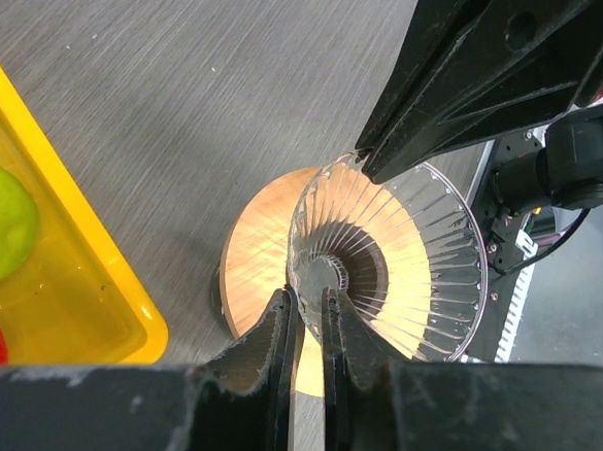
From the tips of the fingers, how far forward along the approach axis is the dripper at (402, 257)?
Approximately 49 mm.
